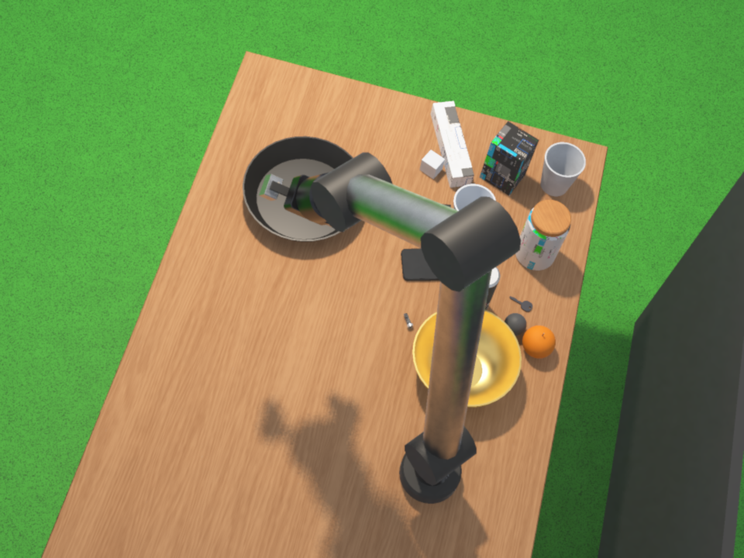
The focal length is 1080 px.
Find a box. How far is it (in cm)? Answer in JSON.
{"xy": [508, 158], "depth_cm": 208.4}
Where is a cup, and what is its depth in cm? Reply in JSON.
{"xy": [563, 165], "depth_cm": 218.6}
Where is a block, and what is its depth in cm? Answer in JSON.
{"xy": [432, 164], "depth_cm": 215.1}
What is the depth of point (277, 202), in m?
2.118
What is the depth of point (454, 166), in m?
2.153
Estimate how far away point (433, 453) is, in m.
1.721
